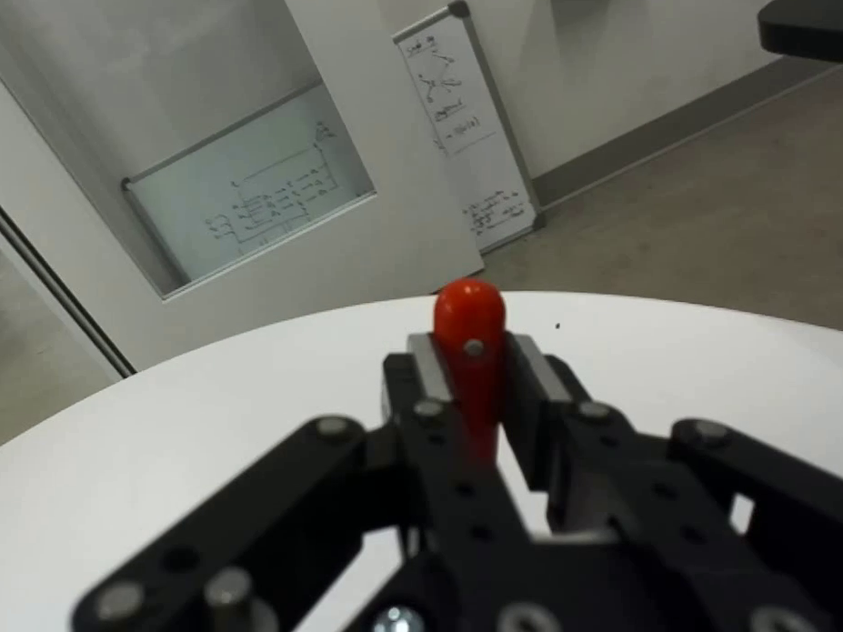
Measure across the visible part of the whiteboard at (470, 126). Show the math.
Physical size ≈ 61.6 cm
Edges: (427, 17), (514, 236)
Size in pixels = sqrt((514 - 427)^2 + (236 - 17)^2) = 236 px
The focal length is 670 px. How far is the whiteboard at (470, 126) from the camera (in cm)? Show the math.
Distance = focal length * physical size / size in pixels = 670 * 61.6 / 236 = 174.9 cm
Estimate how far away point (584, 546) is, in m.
0.096
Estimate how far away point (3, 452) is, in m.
0.527
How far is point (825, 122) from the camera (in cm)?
160.7
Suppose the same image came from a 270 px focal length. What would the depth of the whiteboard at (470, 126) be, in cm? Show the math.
Distance = focal length * physical size / size in pixels = 270 * 61.6 / 236 = 70.5 cm
